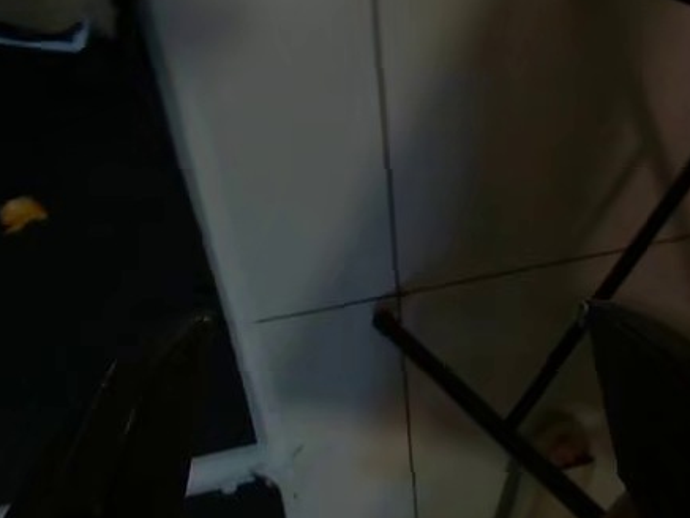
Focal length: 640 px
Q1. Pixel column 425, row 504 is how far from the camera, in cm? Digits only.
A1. 83.3

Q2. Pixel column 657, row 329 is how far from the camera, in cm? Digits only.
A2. 9.8

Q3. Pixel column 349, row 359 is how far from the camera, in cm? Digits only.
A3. 71.3

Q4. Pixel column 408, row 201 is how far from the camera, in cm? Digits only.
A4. 64.1

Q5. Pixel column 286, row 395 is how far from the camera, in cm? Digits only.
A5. 71.6

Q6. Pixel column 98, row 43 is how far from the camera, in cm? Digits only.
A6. 50.9

